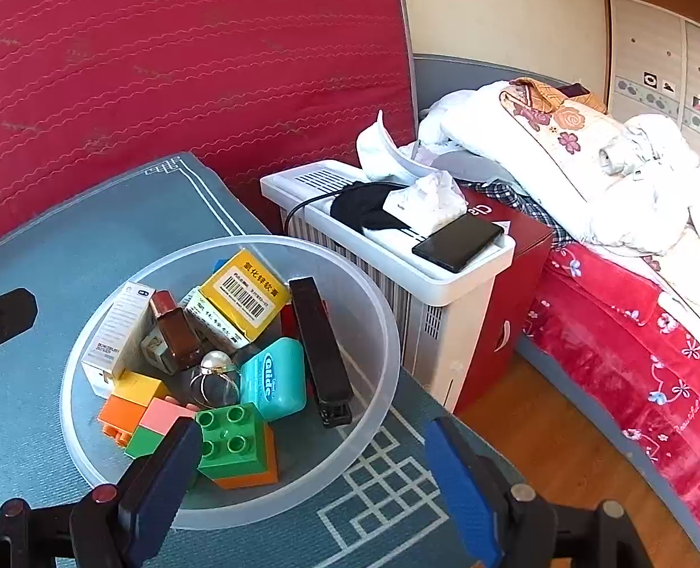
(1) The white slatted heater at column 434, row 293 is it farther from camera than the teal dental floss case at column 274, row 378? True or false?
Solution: true
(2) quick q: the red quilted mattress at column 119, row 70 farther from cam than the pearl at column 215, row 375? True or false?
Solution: true
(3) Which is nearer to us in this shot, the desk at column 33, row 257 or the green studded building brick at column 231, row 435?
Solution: green studded building brick
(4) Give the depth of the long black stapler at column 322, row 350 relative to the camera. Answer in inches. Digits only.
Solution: 7.0
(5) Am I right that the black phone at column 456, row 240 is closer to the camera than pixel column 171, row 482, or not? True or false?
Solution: false
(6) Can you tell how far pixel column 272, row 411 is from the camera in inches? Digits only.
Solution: 6.6
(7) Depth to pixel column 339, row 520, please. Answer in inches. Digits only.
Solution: 5.7
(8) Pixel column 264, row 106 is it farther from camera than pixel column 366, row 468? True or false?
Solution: true
